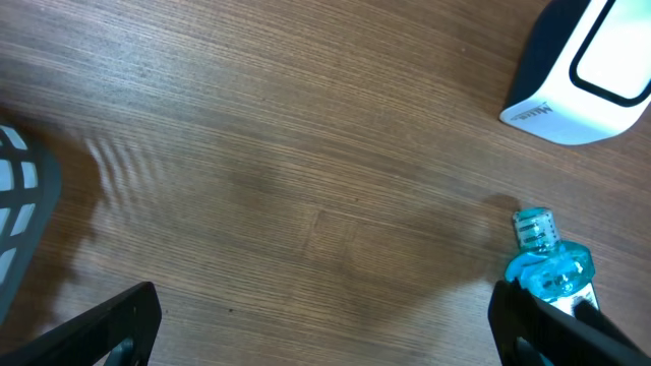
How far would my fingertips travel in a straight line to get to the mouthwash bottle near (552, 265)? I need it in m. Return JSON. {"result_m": 0.276}
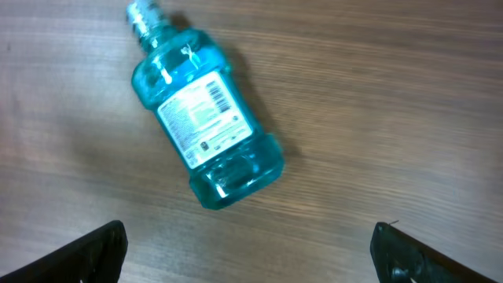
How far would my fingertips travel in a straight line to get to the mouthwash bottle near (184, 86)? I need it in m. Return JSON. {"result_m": 0.131}
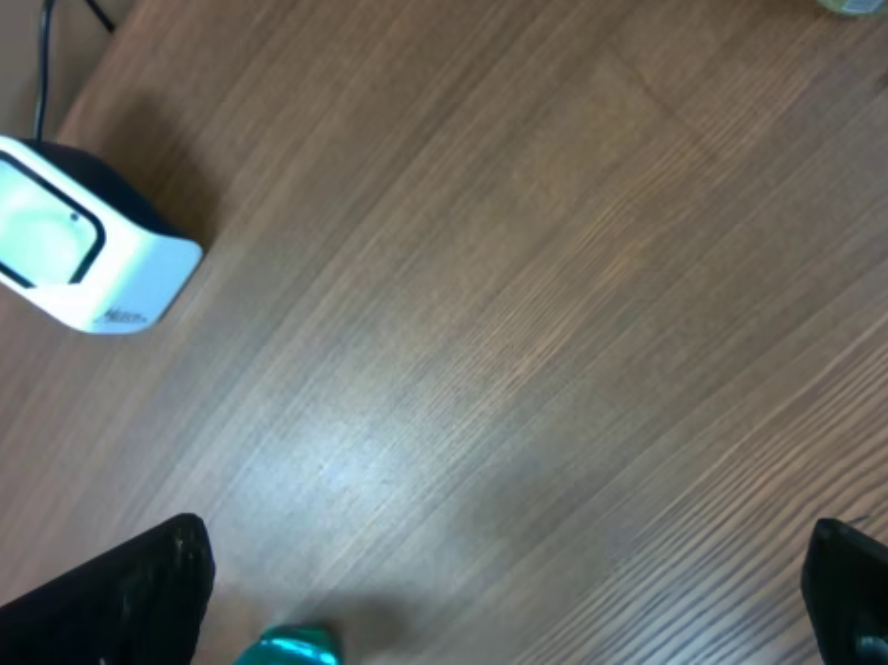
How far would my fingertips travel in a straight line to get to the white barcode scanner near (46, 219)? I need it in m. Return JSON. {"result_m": 0.416}
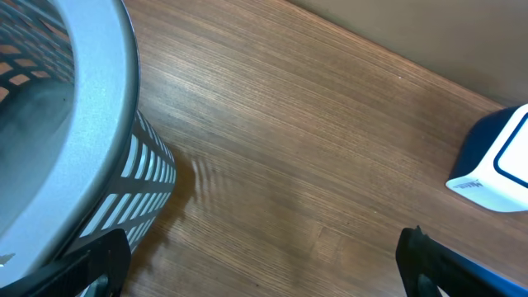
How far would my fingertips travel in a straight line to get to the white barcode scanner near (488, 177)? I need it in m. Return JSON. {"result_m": 0.355}
